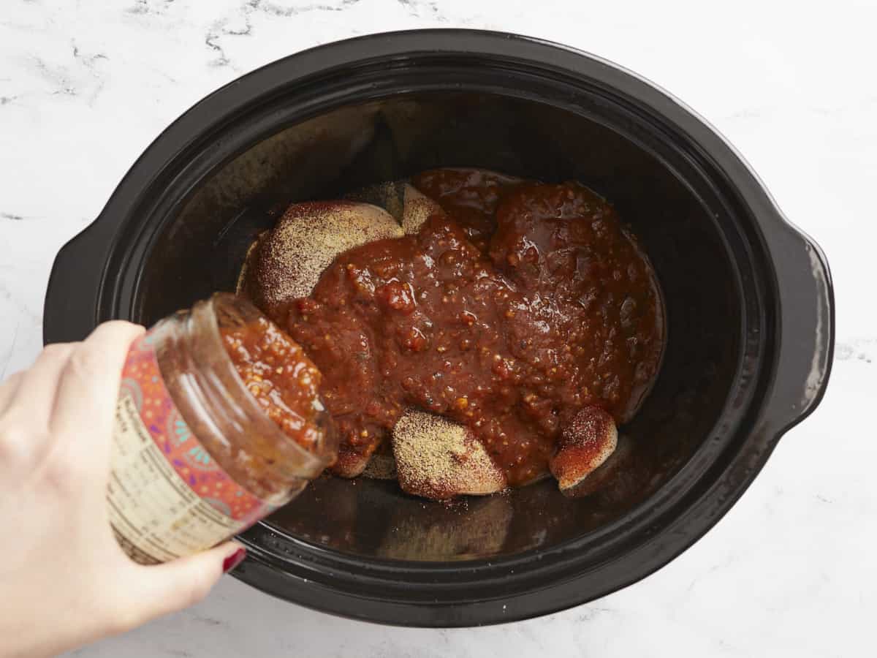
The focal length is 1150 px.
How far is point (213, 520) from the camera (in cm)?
43.4
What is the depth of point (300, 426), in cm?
46.7
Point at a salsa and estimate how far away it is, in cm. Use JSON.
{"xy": [487, 320], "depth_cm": 59.2}
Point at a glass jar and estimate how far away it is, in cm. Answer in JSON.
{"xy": [212, 430], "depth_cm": 42.9}
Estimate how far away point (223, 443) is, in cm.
43.1
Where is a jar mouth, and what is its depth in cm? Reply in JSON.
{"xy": [250, 404], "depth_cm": 43.4}
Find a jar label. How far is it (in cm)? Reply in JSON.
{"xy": [166, 474], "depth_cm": 42.1}
